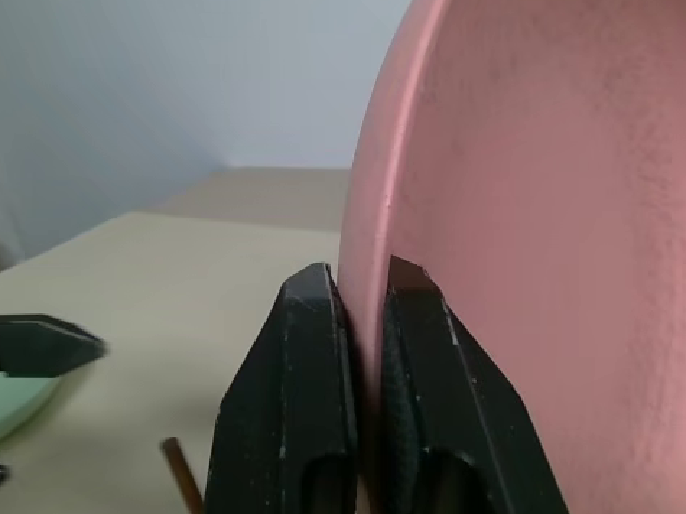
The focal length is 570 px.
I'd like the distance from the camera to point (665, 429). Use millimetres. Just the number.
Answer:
192
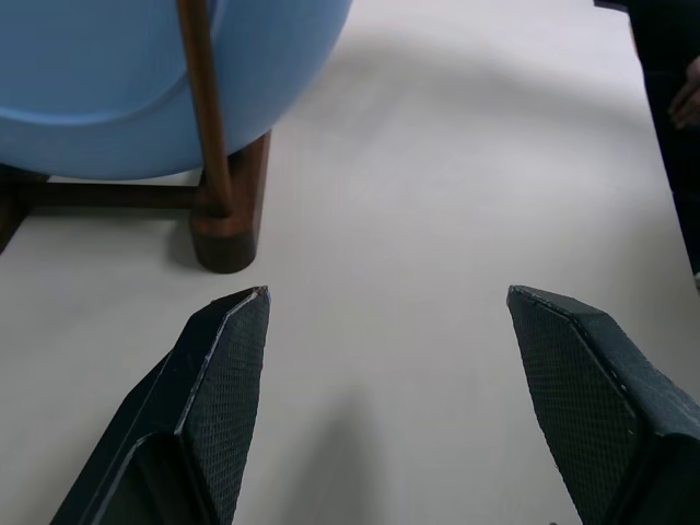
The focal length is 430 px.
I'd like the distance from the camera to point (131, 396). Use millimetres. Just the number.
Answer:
63
